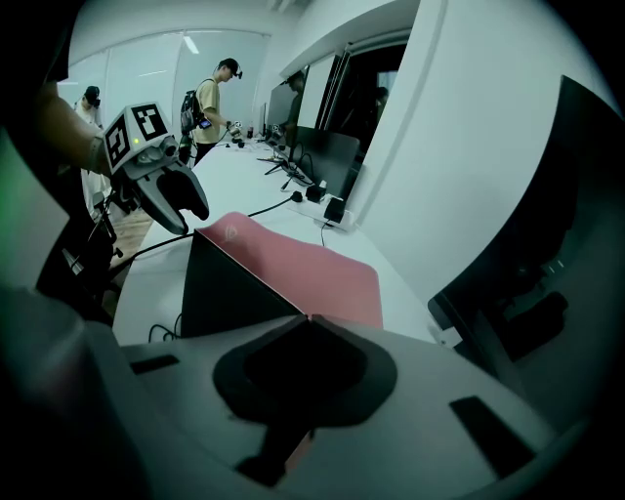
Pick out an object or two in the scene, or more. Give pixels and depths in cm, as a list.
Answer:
- mat (292, 259): 30.3 cm

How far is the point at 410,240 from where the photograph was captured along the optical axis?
0.40 meters

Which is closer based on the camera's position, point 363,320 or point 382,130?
point 363,320

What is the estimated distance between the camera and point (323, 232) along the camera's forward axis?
0.41 m

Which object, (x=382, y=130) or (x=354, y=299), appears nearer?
(x=354, y=299)

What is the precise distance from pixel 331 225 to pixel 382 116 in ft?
1.39

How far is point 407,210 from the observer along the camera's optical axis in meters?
0.39

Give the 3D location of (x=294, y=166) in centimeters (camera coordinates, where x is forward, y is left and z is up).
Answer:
(84.2, 11.2, 47.7)

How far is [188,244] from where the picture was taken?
260 mm

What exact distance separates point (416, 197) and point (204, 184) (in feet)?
2.38

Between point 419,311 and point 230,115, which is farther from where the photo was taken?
point 230,115

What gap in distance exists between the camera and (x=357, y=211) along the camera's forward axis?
555 mm

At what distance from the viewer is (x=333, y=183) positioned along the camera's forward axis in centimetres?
54.7

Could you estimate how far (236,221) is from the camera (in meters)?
0.33

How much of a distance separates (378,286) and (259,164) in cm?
86.0

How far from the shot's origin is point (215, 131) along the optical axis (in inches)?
44.53

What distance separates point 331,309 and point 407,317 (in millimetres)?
172

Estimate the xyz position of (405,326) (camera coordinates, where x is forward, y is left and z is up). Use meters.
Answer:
(0.243, -0.185, -0.164)
